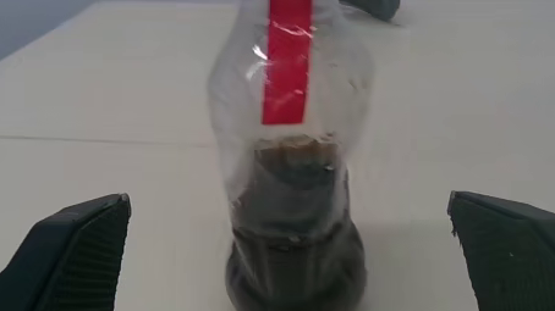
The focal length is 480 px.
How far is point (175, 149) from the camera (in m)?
0.320
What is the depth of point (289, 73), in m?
0.136
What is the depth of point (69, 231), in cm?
7.5
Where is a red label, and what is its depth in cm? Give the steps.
Pixel: (285, 93)
Endpoints: (267, 56), (308, 59)
Apparent size = √((308 - 267)² + (59 - 56)²) = 41 px
Actual size ≈ 1.2 cm
Distance from the camera = focal length × actual size / apparent size = 480 × 1.2 / 41 = 14.0 cm
